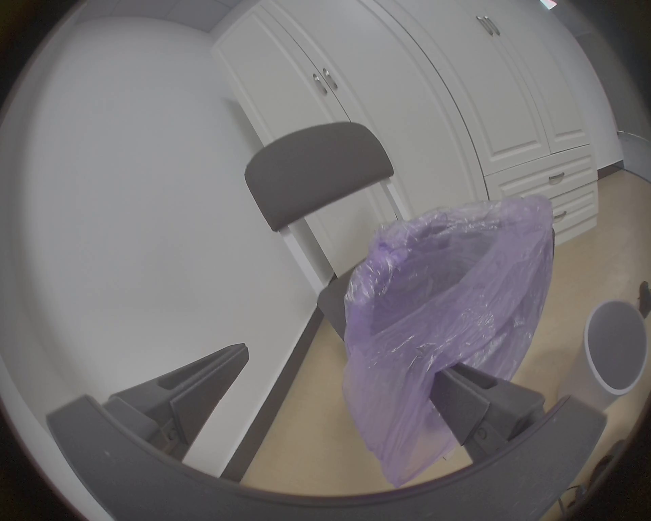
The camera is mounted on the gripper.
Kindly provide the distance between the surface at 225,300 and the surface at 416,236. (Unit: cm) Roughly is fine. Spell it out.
Sixty-six centimetres
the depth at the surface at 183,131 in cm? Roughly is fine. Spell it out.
Fifty-four centimetres
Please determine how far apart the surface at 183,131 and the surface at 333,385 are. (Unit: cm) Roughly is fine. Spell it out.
One hundred twenty-eight centimetres
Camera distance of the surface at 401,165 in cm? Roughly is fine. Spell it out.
Sixty centimetres
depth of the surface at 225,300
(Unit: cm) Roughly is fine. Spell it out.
Sixty-one centimetres
